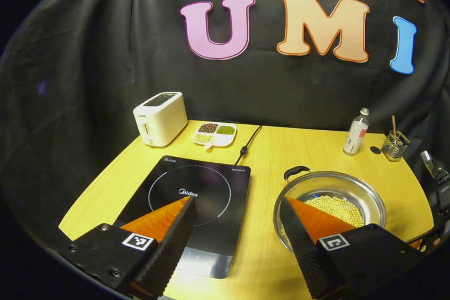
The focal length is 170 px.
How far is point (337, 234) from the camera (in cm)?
7.4
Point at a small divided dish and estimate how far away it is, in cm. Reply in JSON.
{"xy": [215, 134], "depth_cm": 65.0}
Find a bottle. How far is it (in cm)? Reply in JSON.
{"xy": [355, 132], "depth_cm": 47.2}
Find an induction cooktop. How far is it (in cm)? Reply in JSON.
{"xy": [214, 201], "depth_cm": 33.9}
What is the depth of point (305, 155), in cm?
54.3
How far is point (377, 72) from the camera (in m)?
0.47
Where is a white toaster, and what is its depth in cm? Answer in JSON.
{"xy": [159, 118], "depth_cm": 53.5}
